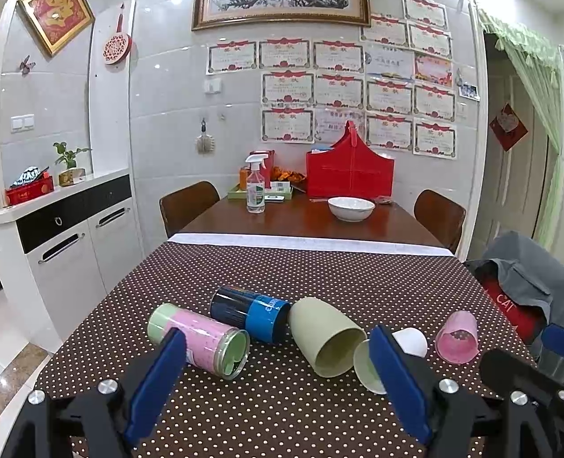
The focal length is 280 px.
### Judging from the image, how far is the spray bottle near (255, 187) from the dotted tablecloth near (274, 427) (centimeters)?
83.7

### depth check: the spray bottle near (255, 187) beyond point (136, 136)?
No

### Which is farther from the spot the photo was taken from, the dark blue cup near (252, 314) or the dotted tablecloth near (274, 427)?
dark blue cup

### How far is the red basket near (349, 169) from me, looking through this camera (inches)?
48.7

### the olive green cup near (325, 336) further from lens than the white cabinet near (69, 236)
No

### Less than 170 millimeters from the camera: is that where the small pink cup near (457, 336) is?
No

